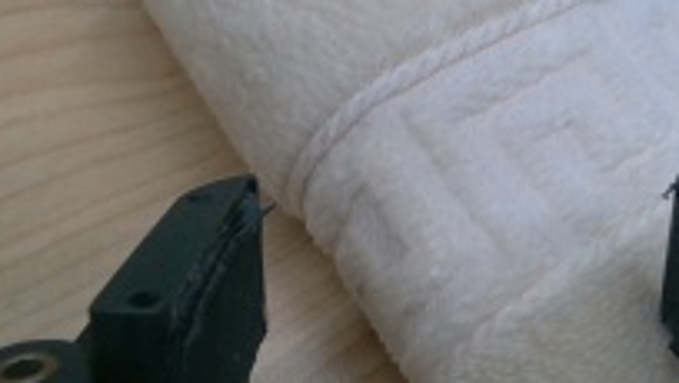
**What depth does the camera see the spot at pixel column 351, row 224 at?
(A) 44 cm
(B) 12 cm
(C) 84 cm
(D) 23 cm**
(B) 12 cm

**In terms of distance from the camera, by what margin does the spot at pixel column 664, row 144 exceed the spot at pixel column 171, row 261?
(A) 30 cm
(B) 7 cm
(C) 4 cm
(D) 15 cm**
(C) 4 cm

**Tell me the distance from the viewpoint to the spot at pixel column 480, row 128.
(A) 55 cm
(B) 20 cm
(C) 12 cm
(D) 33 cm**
(C) 12 cm

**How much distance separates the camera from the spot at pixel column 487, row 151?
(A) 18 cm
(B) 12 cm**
(B) 12 cm

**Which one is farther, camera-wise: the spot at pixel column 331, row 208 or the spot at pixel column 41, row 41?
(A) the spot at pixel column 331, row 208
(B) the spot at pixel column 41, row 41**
(B) the spot at pixel column 41, row 41

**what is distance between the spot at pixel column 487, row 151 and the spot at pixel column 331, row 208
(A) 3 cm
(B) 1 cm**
(A) 3 cm

